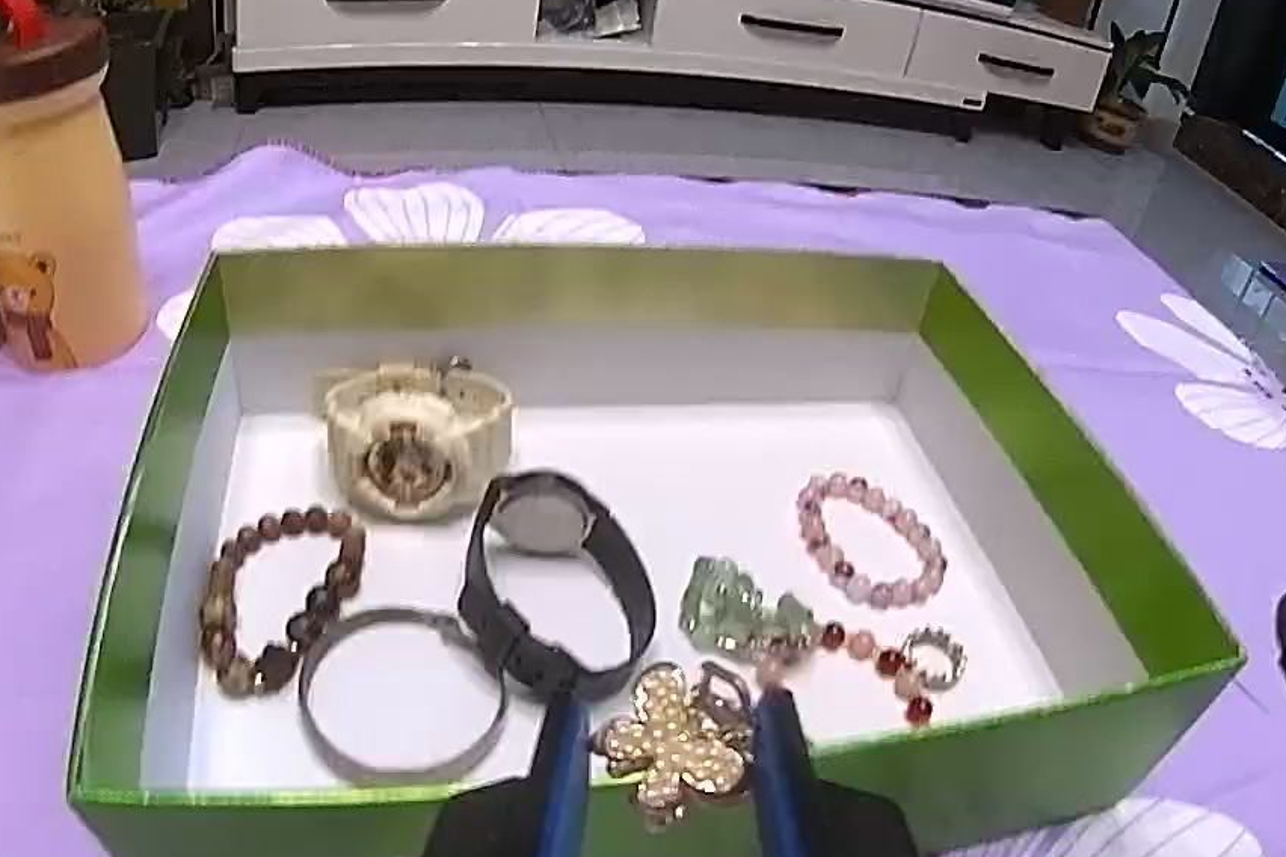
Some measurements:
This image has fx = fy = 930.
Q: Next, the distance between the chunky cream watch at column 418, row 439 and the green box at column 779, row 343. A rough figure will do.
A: around 15cm
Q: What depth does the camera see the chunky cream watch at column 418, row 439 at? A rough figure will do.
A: around 28cm
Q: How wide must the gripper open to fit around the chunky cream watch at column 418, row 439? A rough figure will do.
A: around 6cm
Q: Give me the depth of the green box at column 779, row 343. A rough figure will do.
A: around 36cm
